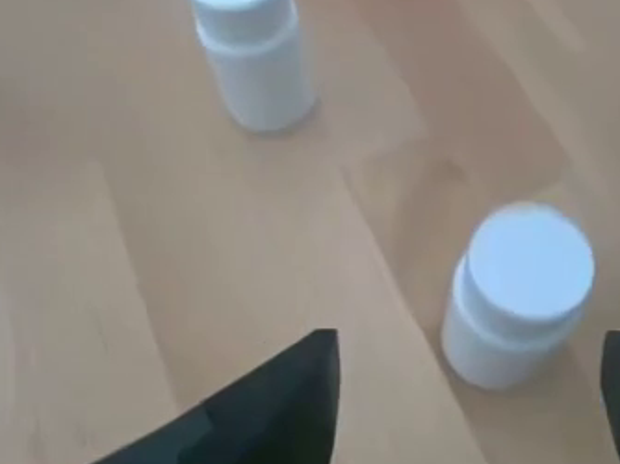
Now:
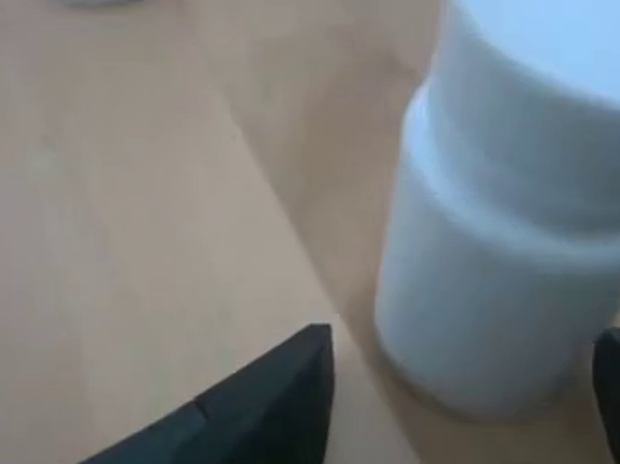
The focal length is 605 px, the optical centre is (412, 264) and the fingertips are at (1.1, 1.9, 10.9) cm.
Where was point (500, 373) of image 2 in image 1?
[499, 378]
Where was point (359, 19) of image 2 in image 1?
[432, 133]
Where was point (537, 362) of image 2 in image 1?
[515, 375]
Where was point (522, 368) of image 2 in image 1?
[508, 377]
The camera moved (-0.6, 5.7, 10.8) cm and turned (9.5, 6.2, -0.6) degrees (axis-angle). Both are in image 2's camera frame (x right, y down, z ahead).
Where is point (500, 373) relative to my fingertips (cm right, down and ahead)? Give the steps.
Match in image 1: (499, 378)
Lens distortion: small
With the camera's turn undone = (499, 378) rotated by (-9.5, -6.2, 0.6) degrees = (434, 485)
Shift in y = 485 − 373 = 112 px
Pixels from centre = 485 − 264 = 221 px
Depth = (focal length × move down − pixels from centre × move ahead) ÷ shift = (605 × 5.7 − 221 × 10.8) ÷ 112 = (3448.5 − 2386.8) ÷ 112 = 1061.7 ÷ 112 = 9.5 cm
Right of the camera = (x − centre x) × depth ÷ focal length = (500 − 412) × 9.5 ÷ 605 = 1.4 cm
Down from the camera = (y − centre y) × depth ÷ focal length = (373 − 264) × 9.5 ÷ 605 = 1.7 cm
From the fingertips = (right, down, depth) − fingertips = (1.4, 1.7, 9.5) − (1.1, 1.9, 10.9) = (0.3, -0.2, -1.4) cm
Is that point where the fingertips would close? yes
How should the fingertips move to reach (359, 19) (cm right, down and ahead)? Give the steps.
Match in image 1: (432, 133)
Lens distortion: small
With the camera's turn undone = (432, 133) rotated by (-9.5, -6.2, 0.6) degrees = (367, 235)
Shift in y = 235 − 19 = 216 px
Pixels from centre = 235 − 264 = -29 px
Depth = (focal length × move down − pixels from centre × move ahead) ÷ shift = (605 × 5.7 − (-29) × 10.8) ÷ 216 = (3448.5 − (-313.2)) ÷ 216 = 3761.7 ÷ 216 = 17.4 cm
Right of the camera = (x − centre x) × depth ÷ focal length = (359 − 412) × 17.4 ÷ 605 = -1.5 cm
Down from the camera = (y − centre y) × depth ÷ focal length = (19 − 264) × 17.4 ÷ 605 = -7.0 cm
From the fingertips = (right, down, depth) − fingertips = (-1.5, -7.0, 17.4) − (1.1, 1.9, 10.9) = (-2.6, -8.9, 6.5) cm
Is that point where the fingertips would close? no
